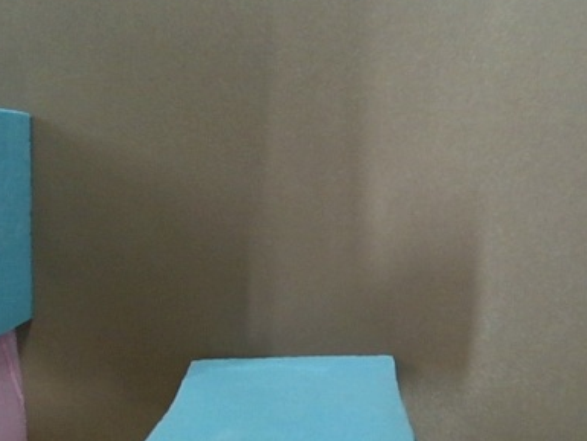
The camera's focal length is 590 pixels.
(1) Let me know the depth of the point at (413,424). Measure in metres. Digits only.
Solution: 0.169
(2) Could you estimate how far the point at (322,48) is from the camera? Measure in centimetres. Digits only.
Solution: 16.1
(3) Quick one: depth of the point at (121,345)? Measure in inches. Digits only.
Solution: 6.9
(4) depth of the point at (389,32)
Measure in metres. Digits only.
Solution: 0.159
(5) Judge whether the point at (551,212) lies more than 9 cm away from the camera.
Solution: Yes.
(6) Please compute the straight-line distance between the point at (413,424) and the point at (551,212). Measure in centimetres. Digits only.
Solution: 7.2
